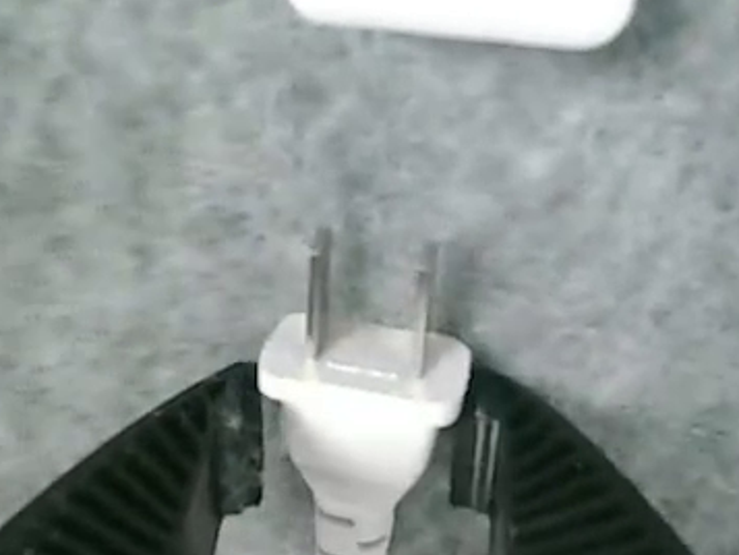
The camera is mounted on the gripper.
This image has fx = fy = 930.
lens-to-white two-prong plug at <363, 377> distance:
11.0 cm.
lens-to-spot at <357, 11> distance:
8.2 cm.
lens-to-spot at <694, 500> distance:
12.2 cm.
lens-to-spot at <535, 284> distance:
11.1 cm.
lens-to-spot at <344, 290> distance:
11.6 cm.
